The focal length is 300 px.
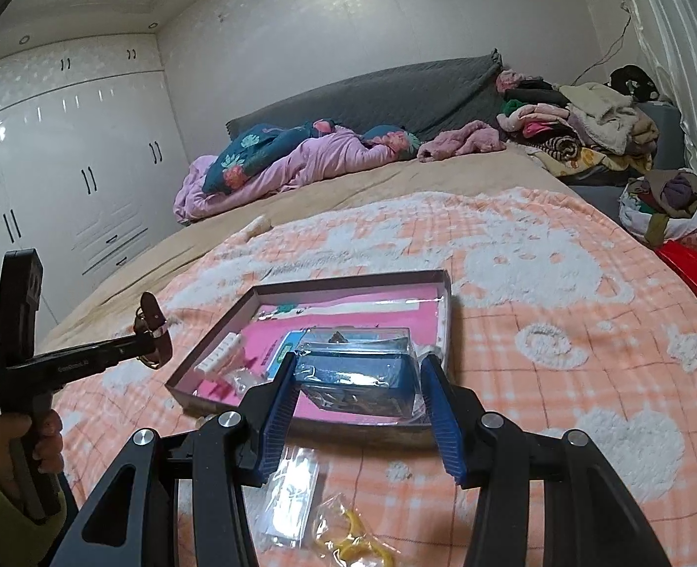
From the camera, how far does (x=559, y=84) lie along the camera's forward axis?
134.3cm

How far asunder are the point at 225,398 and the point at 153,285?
0.705 meters

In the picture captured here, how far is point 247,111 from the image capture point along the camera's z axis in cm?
221.0

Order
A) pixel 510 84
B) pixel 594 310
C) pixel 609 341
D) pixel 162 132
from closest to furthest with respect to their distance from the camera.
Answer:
pixel 609 341
pixel 594 310
pixel 510 84
pixel 162 132

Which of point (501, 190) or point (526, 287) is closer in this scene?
point (526, 287)

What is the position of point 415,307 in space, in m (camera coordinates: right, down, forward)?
(0.085, 0.031, 0.375)

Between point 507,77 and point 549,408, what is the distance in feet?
6.578

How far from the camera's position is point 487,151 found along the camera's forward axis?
1.221 meters

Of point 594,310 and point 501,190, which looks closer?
point 594,310

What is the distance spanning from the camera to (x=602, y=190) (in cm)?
106.6

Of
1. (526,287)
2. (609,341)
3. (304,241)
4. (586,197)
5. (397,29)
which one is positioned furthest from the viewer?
(397,29)

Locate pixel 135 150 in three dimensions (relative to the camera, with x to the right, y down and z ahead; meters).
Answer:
(-1.919, -1.187, 2.008)

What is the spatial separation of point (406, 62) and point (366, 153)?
97.9cm

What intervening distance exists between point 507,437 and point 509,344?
24.4 cm

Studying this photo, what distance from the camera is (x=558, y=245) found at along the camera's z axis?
398mm

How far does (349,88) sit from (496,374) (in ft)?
7.114

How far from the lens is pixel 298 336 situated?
1.243 feet

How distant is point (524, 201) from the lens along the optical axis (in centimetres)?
59.0

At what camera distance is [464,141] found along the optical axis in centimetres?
131.7

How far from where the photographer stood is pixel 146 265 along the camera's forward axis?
111.5 cm

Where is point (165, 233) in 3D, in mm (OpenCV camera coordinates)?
(-1689, -457, 2399)

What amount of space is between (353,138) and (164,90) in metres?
2.351

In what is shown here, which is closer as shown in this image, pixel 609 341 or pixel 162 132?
pixel 609 341
